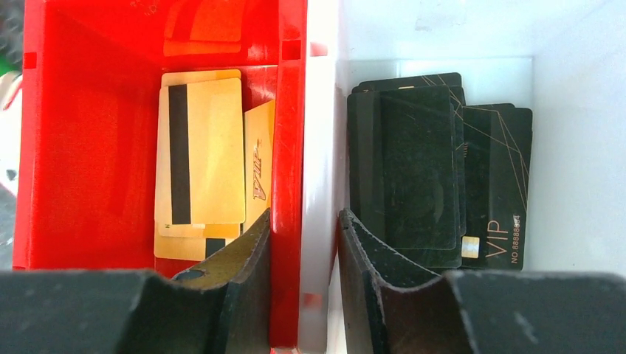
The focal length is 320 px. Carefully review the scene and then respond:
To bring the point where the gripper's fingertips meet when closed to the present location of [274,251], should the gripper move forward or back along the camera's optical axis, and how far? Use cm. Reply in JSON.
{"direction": "back", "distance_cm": 4.1}

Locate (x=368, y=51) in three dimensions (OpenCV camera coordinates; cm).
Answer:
(3.1, -6.9, 17.4)

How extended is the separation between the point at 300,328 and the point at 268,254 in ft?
0.092

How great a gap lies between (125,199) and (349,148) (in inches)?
4.86

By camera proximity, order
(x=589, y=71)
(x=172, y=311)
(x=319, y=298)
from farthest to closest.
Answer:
1. (x=589, y=71)
2. (x=319, y=298)
3. (x=172, y=311)

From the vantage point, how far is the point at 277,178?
0.361 ft

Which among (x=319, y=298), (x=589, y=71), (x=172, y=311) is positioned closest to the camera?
(x=172, y=311)

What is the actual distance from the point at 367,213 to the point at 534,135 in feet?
0.313

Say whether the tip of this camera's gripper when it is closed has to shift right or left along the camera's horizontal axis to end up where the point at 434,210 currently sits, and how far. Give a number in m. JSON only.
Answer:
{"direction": "right", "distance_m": 0.064}

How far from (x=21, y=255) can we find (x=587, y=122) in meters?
0.255

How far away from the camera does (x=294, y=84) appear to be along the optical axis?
11.0 cm

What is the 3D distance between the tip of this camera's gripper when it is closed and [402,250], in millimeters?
57

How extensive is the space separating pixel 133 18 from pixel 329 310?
16.0 cm

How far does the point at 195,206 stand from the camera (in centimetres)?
18.1

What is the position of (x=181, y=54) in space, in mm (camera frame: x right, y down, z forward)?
(-73, -69, 178)

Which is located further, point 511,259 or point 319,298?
point 511,259

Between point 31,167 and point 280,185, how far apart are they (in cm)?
10.6

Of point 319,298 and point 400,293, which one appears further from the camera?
point 319,298

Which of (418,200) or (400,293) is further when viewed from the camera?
(418,200)

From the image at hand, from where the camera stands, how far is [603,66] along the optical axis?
0.143 metres

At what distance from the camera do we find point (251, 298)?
78mm

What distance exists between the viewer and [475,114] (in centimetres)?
16.7

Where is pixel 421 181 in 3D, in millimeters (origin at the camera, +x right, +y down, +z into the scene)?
(57, 2, 164)

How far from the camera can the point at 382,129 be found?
0.555 feet

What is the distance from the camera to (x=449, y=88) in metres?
0.166

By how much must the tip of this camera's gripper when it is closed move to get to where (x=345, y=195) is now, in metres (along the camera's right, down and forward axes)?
(0.019, -0.008, 0.016)

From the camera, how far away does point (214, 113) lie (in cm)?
18.2
